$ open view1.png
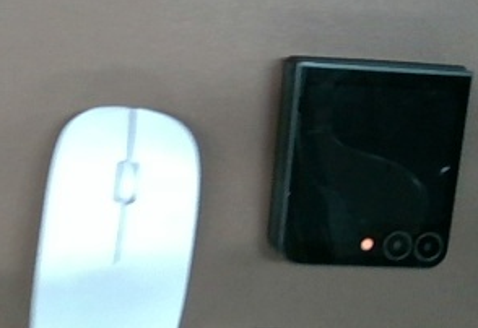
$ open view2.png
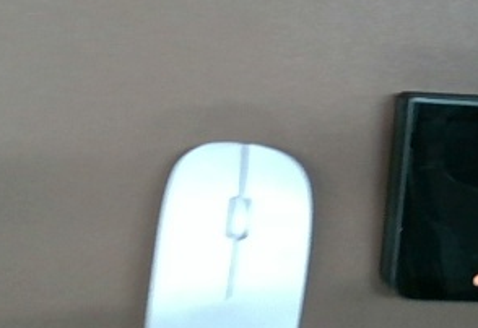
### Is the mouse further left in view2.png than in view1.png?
no

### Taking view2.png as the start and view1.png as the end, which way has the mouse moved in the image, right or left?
left

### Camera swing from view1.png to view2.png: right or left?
left

